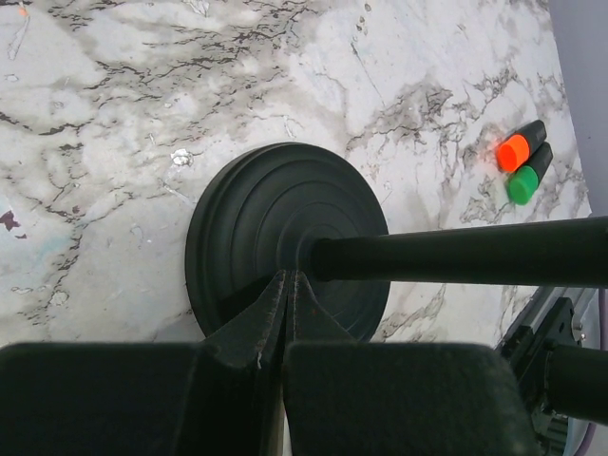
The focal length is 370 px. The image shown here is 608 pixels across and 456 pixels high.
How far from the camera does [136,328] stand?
5.32 inches

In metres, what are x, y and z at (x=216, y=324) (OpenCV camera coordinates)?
(-0.036, 0.036, 0.145)

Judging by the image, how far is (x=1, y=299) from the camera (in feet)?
0.367

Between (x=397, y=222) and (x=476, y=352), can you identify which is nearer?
(x=476, y=352)

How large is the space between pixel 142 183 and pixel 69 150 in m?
0.026

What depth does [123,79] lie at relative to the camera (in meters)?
0.139

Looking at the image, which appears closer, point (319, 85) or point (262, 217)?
point (262, 217)

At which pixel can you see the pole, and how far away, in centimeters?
(457, 252), 11.0 centimeters

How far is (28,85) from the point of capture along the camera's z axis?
0.120m

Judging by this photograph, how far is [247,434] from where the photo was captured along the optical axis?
6.3cm

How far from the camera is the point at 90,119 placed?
13.1 centimetres

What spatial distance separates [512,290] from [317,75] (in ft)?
0.864

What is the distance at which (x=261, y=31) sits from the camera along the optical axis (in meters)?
0.180

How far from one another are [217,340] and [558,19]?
598 millimetres

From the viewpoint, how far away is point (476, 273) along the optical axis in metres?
0.107

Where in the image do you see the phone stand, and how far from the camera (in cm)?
[285, 237], 16.3 cm

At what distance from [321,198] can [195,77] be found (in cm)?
7.6

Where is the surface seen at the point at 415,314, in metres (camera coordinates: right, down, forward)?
(0.070, 0.053, 0.241)

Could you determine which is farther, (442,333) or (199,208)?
(442,333)
